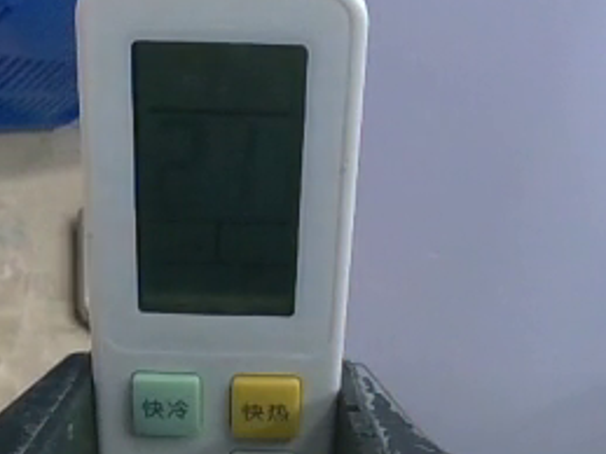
The scene depth at the surface at (207, 73) is 112 mm.
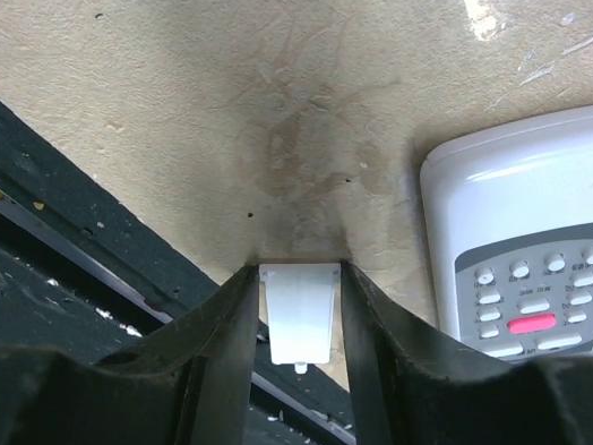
The scene depth at the surface at (2, 294) is 150 mm.
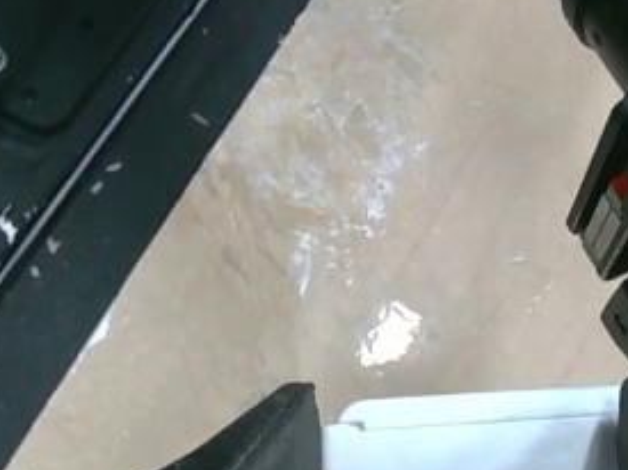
The scene depth at the surface at (23, 384) is 351 mm.
